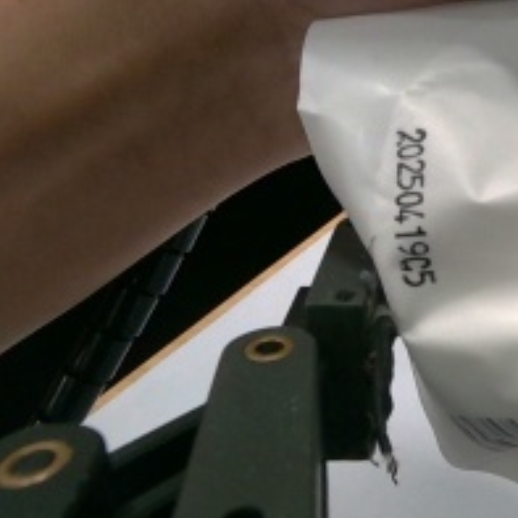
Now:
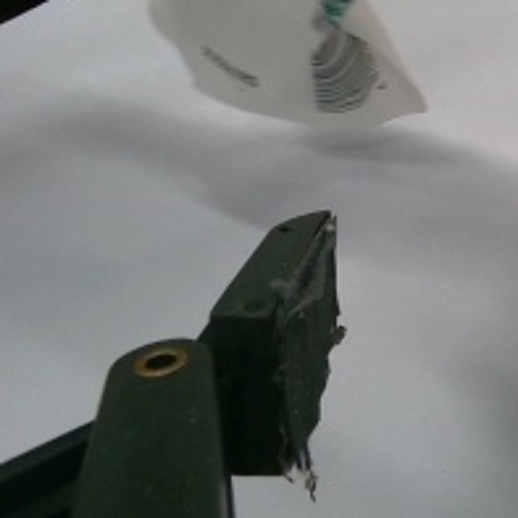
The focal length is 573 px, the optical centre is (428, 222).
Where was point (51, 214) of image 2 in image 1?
out of view
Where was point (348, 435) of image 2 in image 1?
out of view
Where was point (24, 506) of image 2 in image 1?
on the gripper
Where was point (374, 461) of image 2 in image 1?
out of view
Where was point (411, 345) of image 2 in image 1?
out of view
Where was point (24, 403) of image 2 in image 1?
out of view
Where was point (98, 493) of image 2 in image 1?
on the gripper
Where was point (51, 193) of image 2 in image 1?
out of view
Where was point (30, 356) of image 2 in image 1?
out of view
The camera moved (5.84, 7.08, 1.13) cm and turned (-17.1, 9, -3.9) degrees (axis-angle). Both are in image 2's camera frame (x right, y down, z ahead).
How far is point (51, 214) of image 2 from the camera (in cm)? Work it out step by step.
Match in image 1: out of view, so can't triangulate
Depth by eye ≈ 21.4 cm
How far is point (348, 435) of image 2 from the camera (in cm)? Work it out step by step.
Match in image 1: out of view, so can't triangulate
Depth by eye ≈ 13.6 cm
